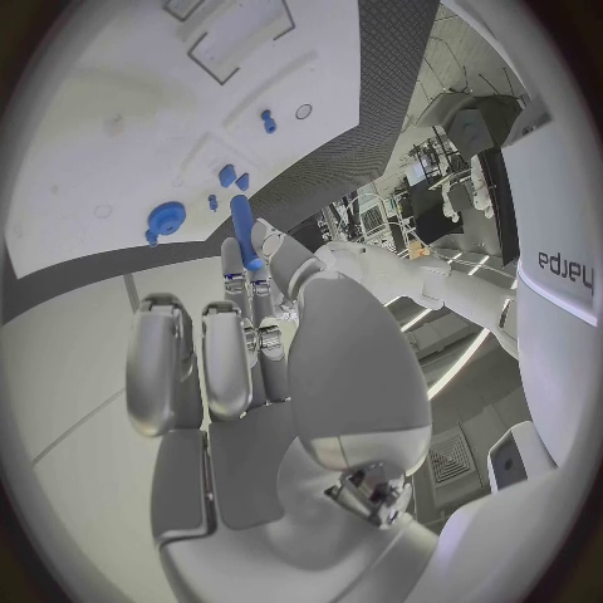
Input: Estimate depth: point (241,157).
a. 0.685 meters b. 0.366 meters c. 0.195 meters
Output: c
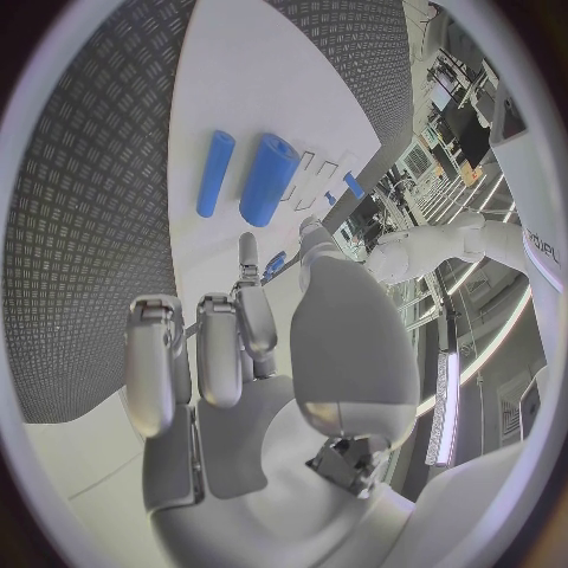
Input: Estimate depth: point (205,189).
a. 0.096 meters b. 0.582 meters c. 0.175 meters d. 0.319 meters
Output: a
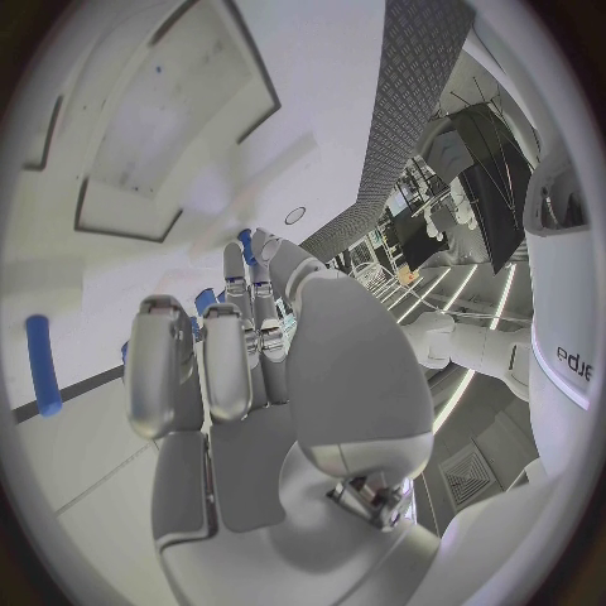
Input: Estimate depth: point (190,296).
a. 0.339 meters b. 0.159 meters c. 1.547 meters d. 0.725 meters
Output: b
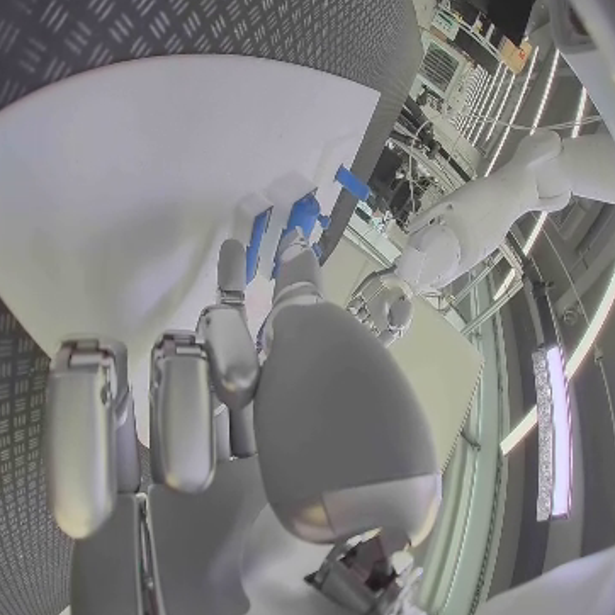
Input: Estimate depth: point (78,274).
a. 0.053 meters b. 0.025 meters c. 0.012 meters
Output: a
